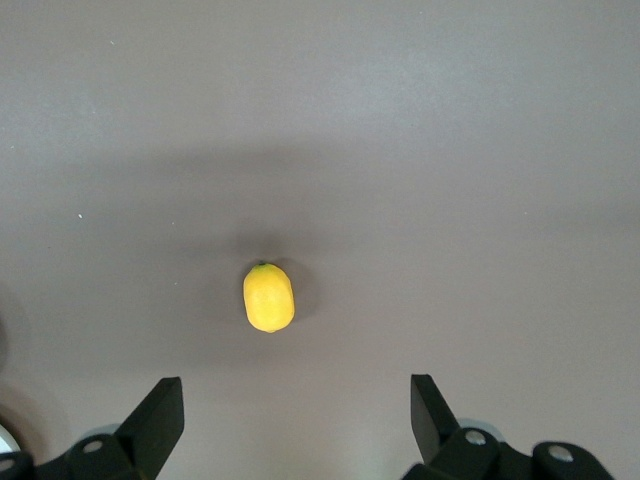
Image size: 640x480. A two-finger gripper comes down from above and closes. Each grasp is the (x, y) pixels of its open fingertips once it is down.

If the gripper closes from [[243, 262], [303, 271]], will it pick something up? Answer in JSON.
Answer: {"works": false, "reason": "slips"}

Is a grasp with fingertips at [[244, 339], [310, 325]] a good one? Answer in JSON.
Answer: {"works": false, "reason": "slips"}

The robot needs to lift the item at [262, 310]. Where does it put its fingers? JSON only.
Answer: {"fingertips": [[240, 299], [301, 292]]}

